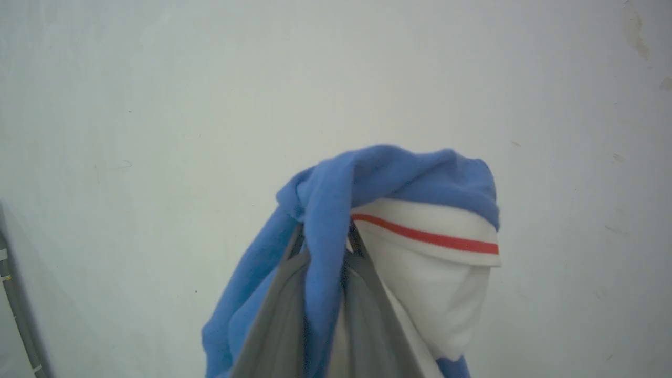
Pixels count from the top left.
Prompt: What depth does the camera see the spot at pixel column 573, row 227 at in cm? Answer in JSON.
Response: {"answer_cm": 33.0}

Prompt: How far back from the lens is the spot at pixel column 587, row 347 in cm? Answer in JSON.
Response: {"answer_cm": 33.8}

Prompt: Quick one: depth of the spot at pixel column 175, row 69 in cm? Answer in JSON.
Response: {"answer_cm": 46.5}

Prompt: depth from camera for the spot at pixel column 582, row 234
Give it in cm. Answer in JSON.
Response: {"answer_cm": 32.7}

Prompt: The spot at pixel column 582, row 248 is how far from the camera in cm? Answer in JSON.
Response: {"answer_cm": 32.8}

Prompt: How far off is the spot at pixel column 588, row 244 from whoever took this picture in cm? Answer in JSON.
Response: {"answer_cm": 32.5}

